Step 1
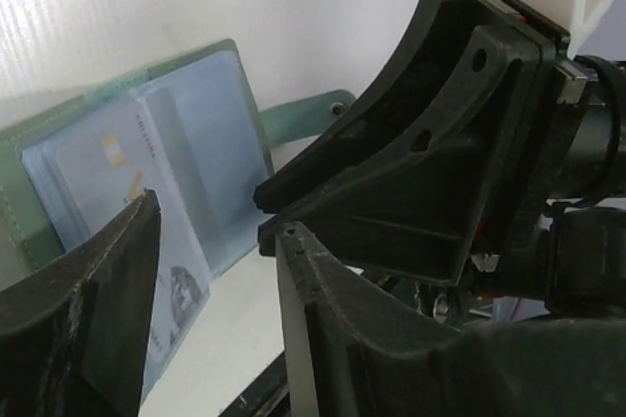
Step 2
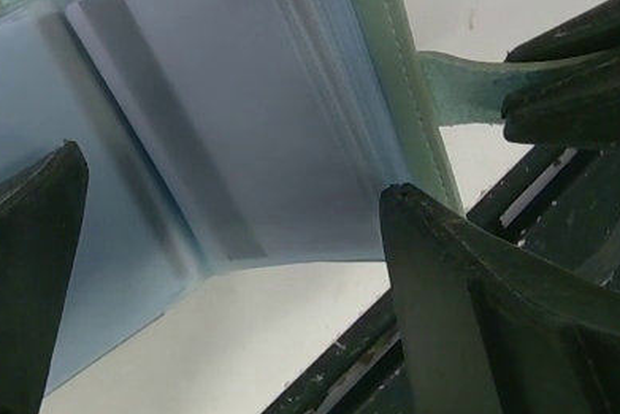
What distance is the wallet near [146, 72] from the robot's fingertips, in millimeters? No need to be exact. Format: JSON {"answer_mm": 38}
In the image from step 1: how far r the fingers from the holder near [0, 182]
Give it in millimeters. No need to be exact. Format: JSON {"answer_mm": 78}
